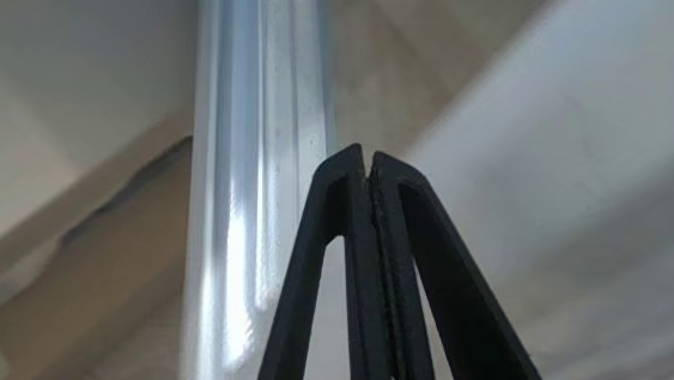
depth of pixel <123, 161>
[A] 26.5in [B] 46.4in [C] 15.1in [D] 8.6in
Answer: C
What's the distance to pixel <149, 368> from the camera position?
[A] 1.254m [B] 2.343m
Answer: A
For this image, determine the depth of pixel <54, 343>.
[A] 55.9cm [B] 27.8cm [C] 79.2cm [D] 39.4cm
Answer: C
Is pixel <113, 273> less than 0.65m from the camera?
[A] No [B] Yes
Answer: A
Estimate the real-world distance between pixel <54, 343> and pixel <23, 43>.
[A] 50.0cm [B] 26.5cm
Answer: A
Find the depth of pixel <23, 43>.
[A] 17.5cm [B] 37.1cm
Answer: B
